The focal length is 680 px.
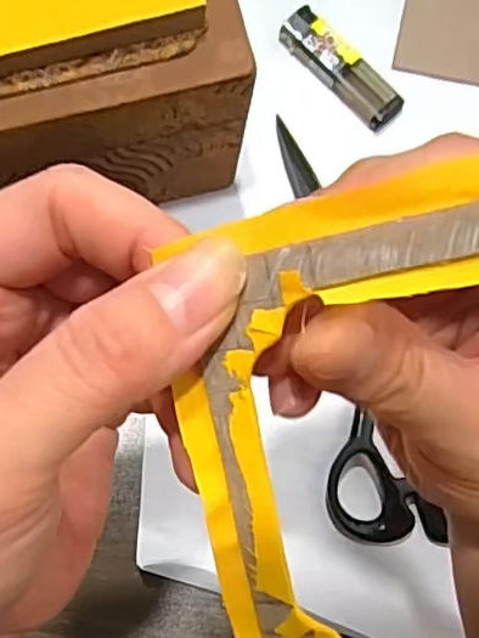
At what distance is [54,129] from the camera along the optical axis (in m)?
0.320

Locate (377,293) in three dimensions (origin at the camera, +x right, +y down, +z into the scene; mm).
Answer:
(24, -3, 130)

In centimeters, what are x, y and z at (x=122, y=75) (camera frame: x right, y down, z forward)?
(-5.4, -10.3, 32.3)

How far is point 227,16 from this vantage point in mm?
338

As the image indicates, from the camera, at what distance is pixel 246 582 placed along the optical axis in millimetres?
144

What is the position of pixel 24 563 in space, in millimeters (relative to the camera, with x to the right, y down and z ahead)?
(-43, 49, 126)

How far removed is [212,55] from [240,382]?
23.1 centimetres

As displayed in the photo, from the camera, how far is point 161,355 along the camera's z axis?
4.91 inches

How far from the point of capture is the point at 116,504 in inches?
13.83

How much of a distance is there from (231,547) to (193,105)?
24.3 centimetres

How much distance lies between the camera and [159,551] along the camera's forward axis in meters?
0.344

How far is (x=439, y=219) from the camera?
4.96 inches

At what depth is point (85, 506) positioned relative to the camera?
0.566ft

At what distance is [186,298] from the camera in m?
0.128

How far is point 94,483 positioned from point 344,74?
0.335 metres
